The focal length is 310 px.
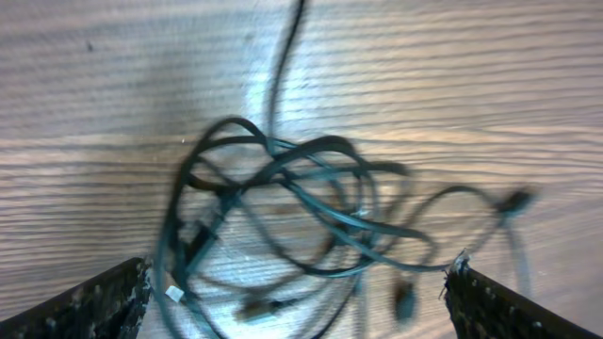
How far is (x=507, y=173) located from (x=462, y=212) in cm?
5.5

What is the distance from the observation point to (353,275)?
0.234 meters

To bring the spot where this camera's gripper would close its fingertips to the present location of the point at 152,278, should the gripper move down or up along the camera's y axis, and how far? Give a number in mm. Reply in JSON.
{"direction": "down", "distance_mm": 35}

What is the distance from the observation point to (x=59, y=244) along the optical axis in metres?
0.176

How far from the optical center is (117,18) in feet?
0.552

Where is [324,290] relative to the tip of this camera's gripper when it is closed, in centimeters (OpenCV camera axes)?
(1.8, 5.7, 13.3)

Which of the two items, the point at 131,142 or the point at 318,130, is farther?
the point at 318,130

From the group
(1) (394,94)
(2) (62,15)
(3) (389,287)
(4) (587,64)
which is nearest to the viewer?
(2) (62,15)

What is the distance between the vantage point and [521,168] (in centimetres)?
26.7

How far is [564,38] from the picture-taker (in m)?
0.261

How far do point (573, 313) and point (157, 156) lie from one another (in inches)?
16.58

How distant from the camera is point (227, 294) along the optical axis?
0.682 ft

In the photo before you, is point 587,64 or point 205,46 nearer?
point 205,46

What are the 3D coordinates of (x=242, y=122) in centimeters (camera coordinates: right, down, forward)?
(-3.8, -3.0, 19.5)

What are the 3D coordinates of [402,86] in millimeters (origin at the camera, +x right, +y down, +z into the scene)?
(73, -61, 223)

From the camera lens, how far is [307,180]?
0.213 meters

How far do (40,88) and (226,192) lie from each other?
0.114m

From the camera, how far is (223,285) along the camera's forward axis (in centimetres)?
20.6

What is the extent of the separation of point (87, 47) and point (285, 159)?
12.9 centimetres

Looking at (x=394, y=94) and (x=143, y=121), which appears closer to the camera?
(x=143, y=121)

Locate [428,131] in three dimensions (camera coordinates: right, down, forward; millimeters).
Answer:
(97, -30, 235)

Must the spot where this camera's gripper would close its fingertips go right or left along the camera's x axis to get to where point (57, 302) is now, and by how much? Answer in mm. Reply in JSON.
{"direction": "left", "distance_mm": 52}

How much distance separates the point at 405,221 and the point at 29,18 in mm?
266

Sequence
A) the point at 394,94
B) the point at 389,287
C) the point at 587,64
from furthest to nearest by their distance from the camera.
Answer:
the point at 587,64 > the point at 389,287 > the point at 394,94

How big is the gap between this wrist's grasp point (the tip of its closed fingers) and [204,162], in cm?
12.0

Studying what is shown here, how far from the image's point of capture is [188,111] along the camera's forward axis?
0.185 meters

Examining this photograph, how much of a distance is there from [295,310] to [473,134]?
19.7 centimetres
